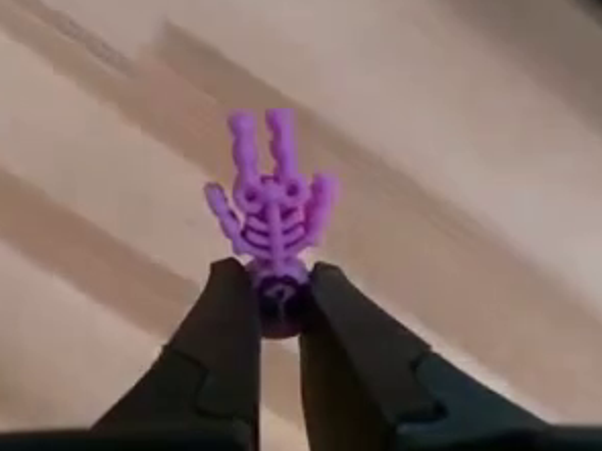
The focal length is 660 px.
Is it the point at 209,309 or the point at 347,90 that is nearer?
the point at 209,309

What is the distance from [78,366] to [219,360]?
117mm

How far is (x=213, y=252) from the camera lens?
17.7cm

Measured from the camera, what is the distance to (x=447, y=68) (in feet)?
0.593

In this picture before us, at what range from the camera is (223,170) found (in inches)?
6.81

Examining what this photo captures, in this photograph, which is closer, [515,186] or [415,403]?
[415,403]

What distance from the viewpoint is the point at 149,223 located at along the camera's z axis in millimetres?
171

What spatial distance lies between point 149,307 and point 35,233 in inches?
1.41

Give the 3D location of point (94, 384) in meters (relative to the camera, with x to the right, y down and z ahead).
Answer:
(-0.056, 0.043, 0.177)

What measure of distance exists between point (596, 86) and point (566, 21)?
0.021 metres

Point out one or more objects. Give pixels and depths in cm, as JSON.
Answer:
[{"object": "purple skeleton trinket", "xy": [272, 209], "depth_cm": 10.4}]

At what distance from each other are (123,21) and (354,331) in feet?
0.371

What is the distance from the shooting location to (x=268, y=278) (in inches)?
3.92

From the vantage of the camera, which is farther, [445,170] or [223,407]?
[445,170]

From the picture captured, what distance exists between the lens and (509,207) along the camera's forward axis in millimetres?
193

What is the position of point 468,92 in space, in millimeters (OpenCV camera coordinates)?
(45, -36, 183)

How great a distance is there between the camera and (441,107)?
0.599 ft

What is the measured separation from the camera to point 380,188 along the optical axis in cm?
18.3
